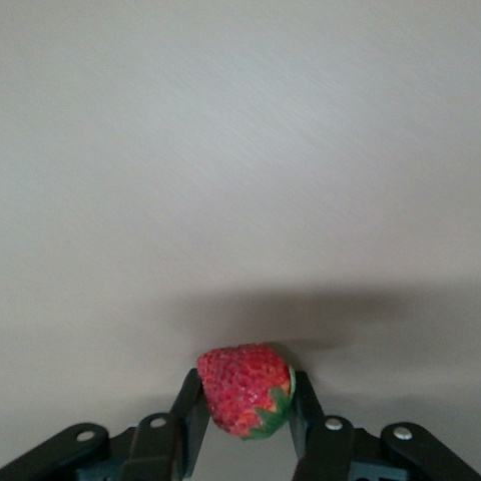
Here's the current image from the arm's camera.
- Compared to 0.55 inches, is the red strawberry wider?
- Yes.
- I'd like the distance from the camera to the red strawberry. In inches, please. A rough figure will do. Reply in plain English.
- The camera is 5 inches from the red strawberry.
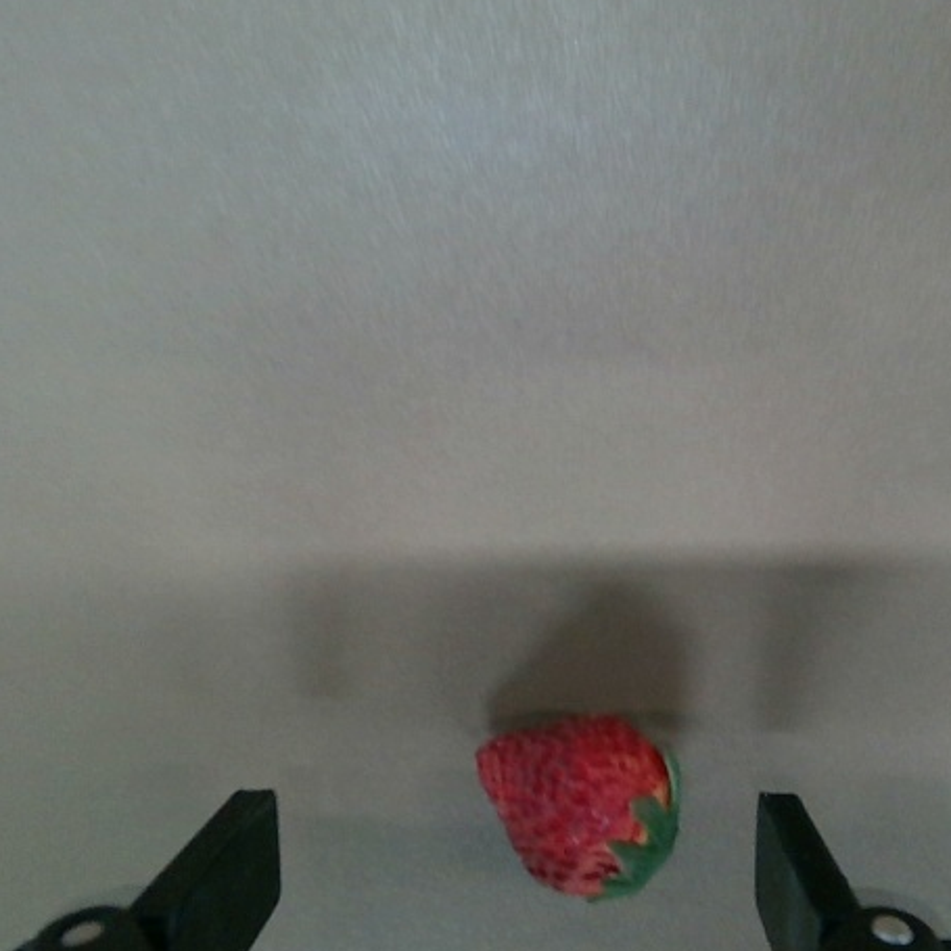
- I'd like the distance from the camera to the red strawberry. In inches, please. A rough figure will do. Reply in plain English.
- The camera is 5 inches from the red strawberry.
